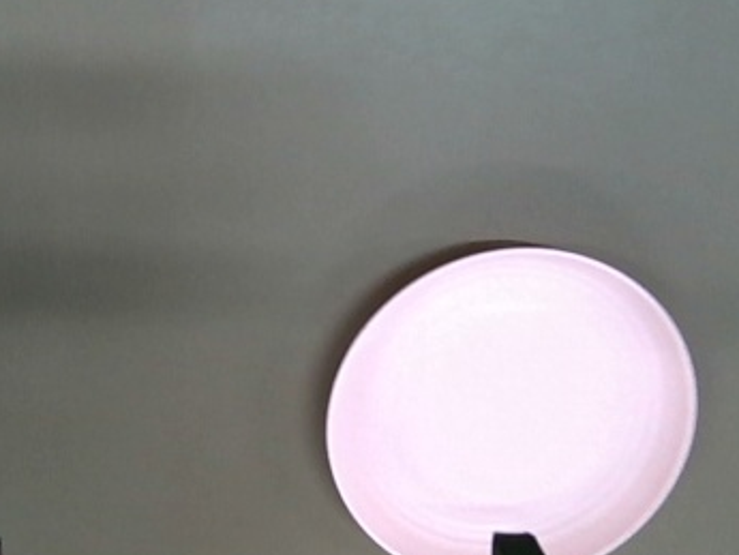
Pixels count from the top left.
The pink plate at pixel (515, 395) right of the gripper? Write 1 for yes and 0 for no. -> 1
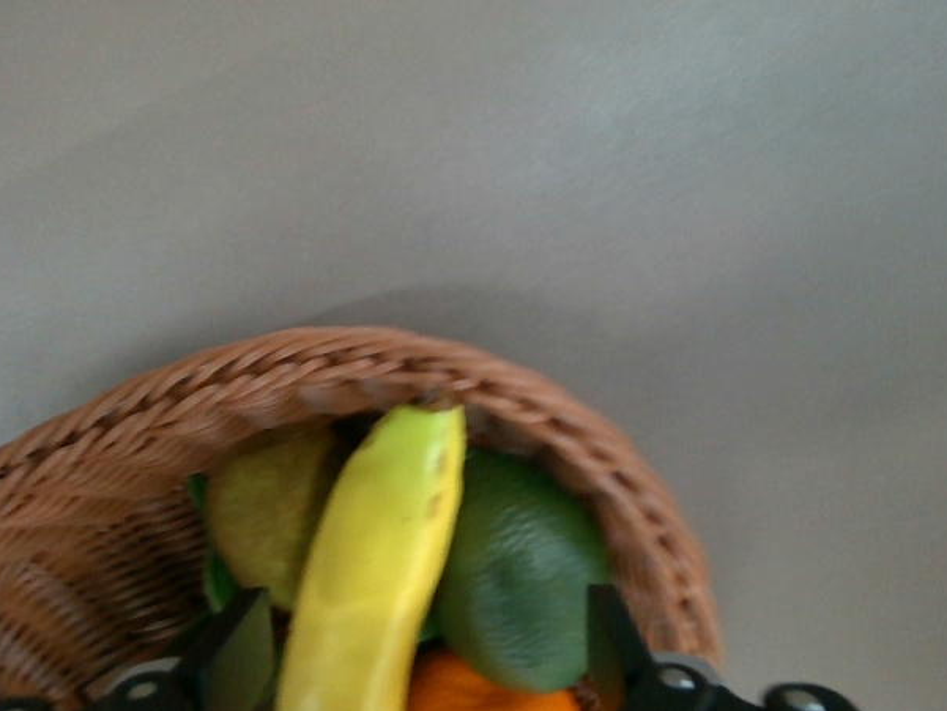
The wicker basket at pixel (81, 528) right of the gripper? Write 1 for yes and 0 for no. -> 0
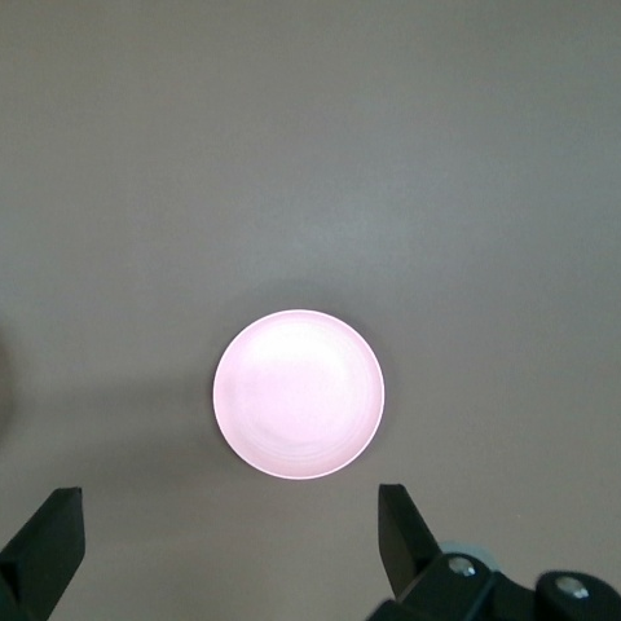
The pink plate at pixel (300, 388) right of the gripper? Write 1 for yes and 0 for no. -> 1
